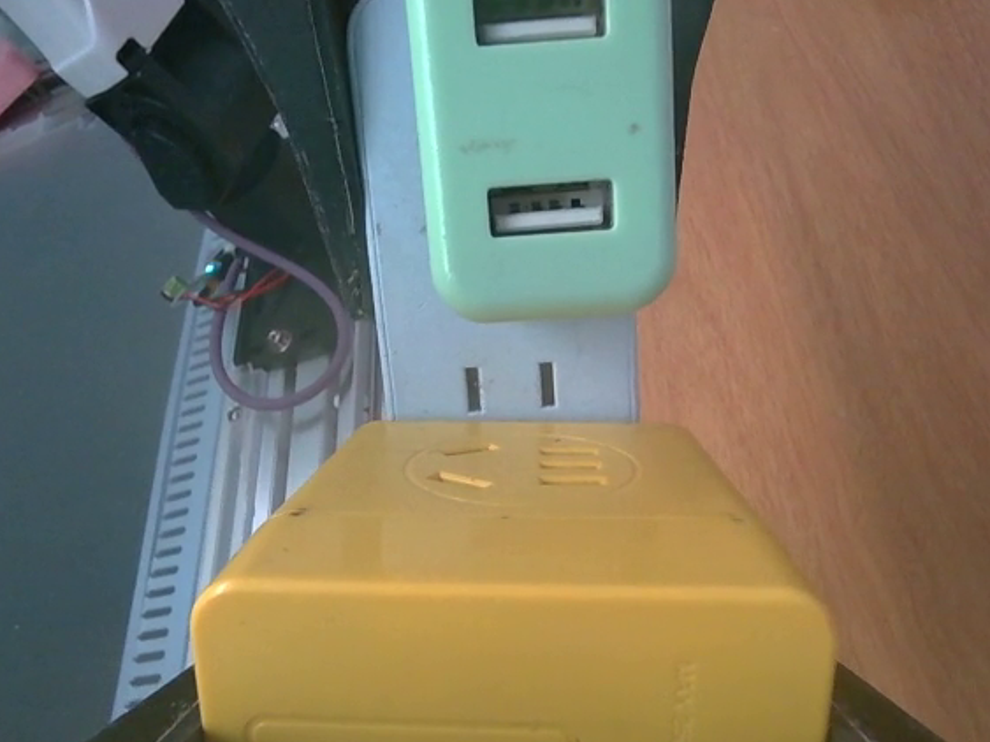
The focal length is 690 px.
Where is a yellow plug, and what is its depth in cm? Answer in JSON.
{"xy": [502, 628], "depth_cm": 6.1}
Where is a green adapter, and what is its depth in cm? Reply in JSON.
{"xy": [572, 222], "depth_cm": 8.9}
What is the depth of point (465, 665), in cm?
6.2
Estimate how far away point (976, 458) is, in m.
0.26
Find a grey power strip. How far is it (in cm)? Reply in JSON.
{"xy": [451, 368], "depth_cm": 11.4}
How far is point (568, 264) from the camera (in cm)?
9.0
